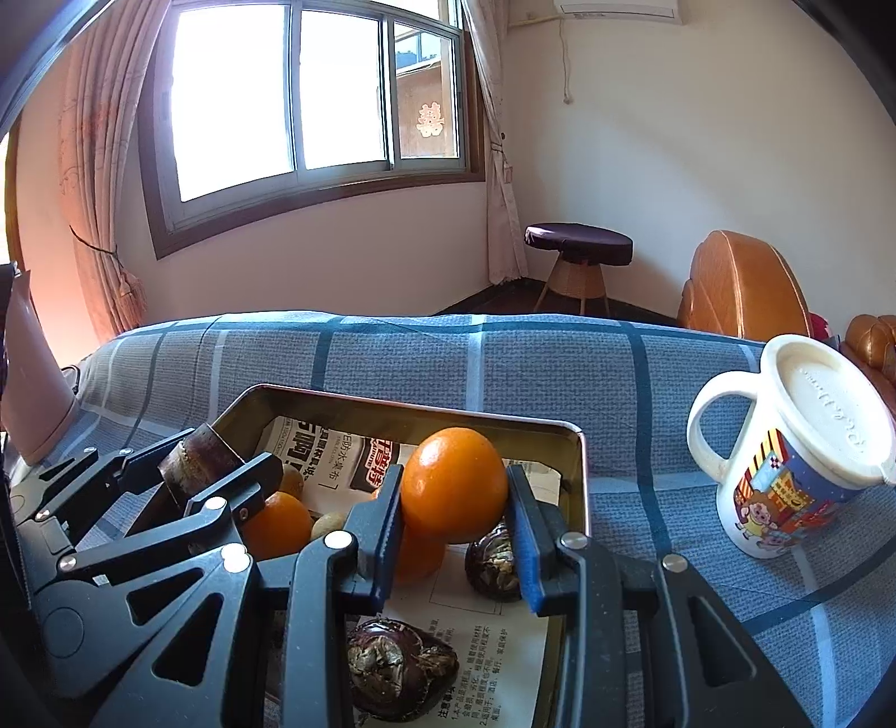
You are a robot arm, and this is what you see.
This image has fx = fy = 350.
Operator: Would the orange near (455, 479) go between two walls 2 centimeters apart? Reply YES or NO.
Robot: NO.
